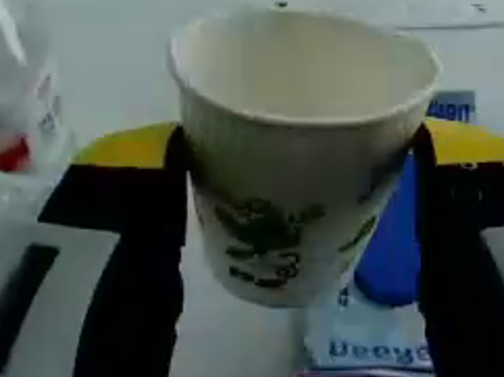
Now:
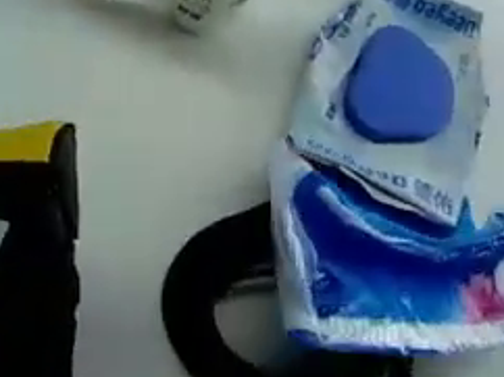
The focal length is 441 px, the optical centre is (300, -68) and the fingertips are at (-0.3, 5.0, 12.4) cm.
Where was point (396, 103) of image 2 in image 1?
[410, 253]
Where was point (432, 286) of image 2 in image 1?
out of view
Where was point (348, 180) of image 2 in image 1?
out of view
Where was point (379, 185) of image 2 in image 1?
[422, 368]
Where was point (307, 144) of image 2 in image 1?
[330, 355]
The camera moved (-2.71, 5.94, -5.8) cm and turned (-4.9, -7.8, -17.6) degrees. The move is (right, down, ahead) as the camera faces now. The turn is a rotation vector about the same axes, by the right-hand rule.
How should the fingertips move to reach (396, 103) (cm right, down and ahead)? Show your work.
Same point in image 1: (410, 253)
Lens distortion: too large to triangulate
Depth by eye ≈ 25.5 cm
Right of the camera ≈ 6.0 cm
Down from the camera ≈ 10.6 cm
Offset = (right, down, depth) − fingertips = (6.0, 10.6, 25.5) − (-0.3, 5.0, 12.4) = (6.3, 5.6, 13.1) cm
Between the fingers? no
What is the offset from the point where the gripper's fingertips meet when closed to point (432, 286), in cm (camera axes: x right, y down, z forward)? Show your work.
Same point in image 1: out of view, so can't triangulate
Depth by eye ≈ 13.5 cm
Right of the camera ≈ 5.5 cm
Down from the camera ≈ 14.9 cm
Offset = (right, down, depth) − fingertips = (5.5, 14.9, 13.5) − (-0.3, 5.0, 12.4) = (5.8, 9.9, 1.1) cm
Between the fingers? no
